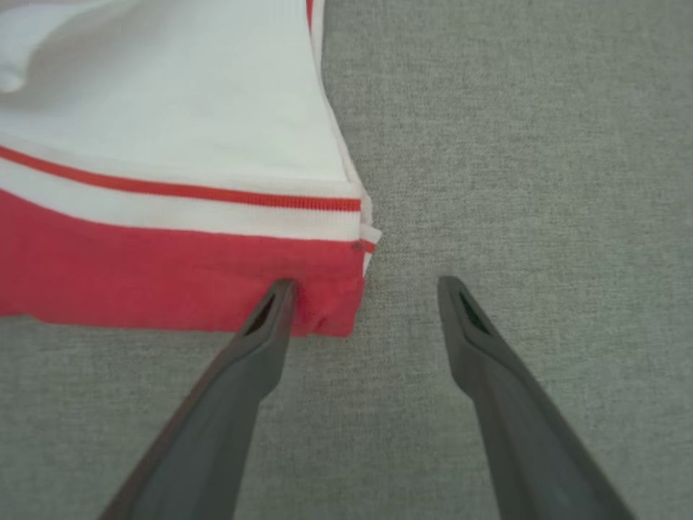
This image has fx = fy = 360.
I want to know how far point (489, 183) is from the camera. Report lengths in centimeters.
Roughly 12.8 centimeters

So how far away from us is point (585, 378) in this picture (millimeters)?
Roughly 122 millimeters

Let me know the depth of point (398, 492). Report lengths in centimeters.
Roughly 11.5 centimeters

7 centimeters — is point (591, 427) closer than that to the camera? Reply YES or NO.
NO

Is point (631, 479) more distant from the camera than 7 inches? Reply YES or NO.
NO

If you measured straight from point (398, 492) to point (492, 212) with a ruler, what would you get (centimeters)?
Roughly 10.0 centimeters

